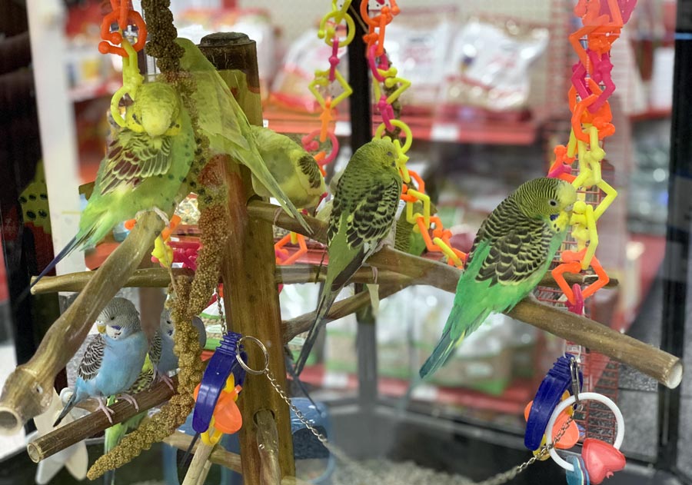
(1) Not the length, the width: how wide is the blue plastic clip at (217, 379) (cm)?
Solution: 2.6 cm
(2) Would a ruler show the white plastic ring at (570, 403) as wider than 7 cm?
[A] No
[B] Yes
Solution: A
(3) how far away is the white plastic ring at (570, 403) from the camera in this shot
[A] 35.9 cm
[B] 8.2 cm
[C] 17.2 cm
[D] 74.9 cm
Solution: D
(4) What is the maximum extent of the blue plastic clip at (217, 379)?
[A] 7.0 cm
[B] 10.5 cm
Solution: A
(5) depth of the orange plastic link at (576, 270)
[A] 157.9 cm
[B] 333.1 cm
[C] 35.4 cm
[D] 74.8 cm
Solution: D
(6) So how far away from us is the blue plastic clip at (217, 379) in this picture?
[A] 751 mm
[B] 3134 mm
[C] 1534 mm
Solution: A
